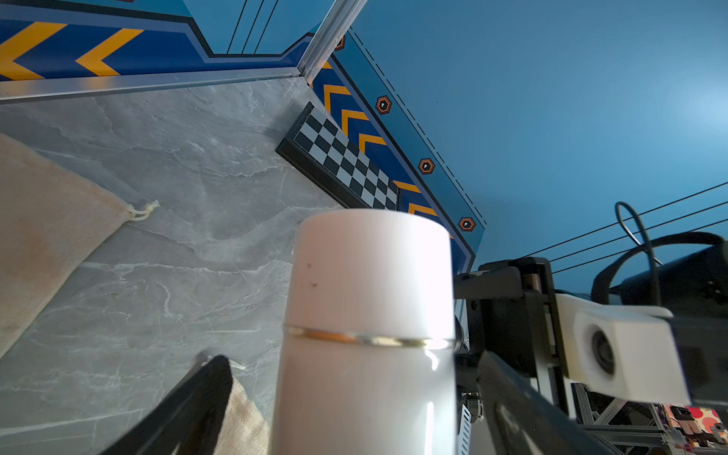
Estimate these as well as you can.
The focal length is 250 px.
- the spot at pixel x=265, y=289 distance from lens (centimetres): 37.3
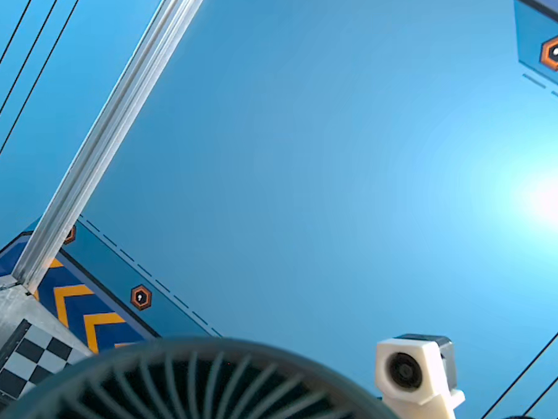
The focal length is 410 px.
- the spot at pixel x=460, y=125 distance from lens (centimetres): 68.7
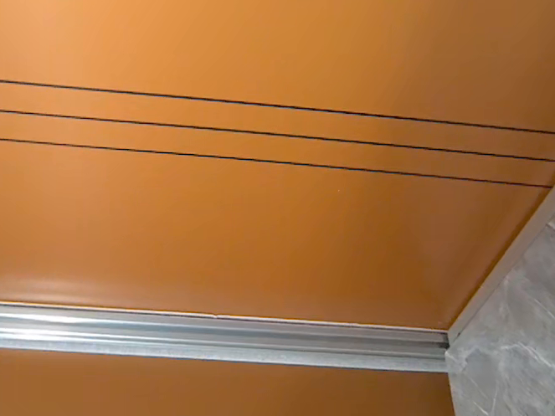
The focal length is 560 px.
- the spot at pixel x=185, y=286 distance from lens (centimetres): 74.5
